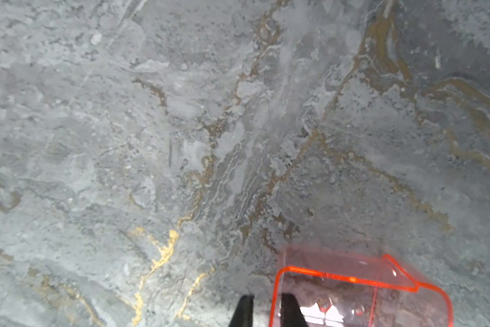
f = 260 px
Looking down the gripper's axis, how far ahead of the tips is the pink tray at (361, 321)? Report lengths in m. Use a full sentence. Moving straight along its axis, the tool tip reaches the level of the pink tray at (361, 321) after 0.016 m.
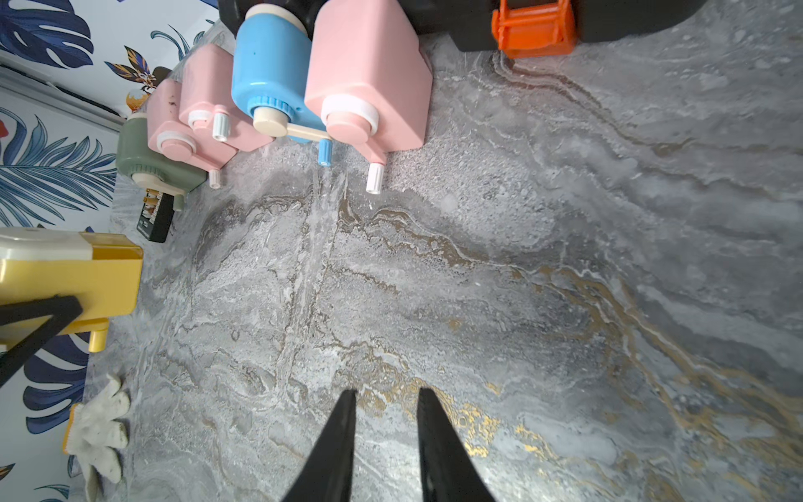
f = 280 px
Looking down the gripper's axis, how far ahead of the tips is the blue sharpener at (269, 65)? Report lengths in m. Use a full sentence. Moving straight along its axis, the tool tip reaches the level of the blue sharpener at (269, 65) after 0.173 m.
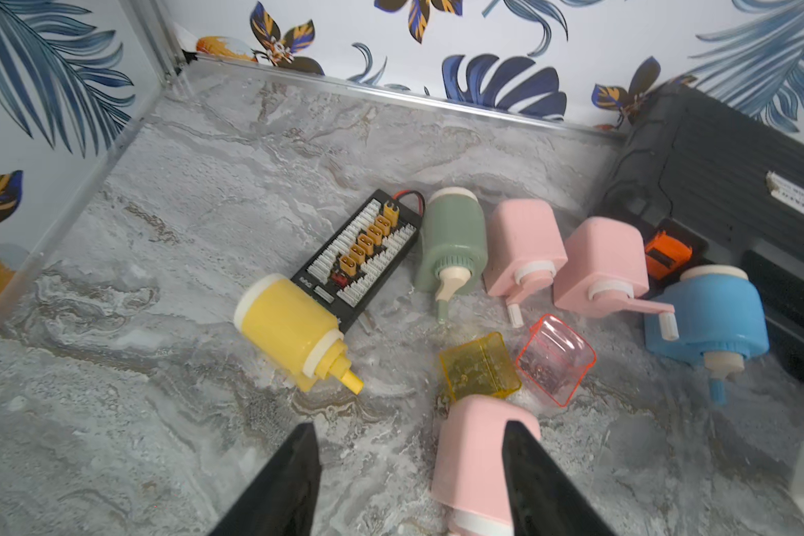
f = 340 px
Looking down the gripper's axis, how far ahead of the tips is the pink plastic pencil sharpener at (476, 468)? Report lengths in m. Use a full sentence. Moving straight along its axis, the tool tip reaches the level of the pink plastic pencil sharpener at (476, 468) after 0.068 m.
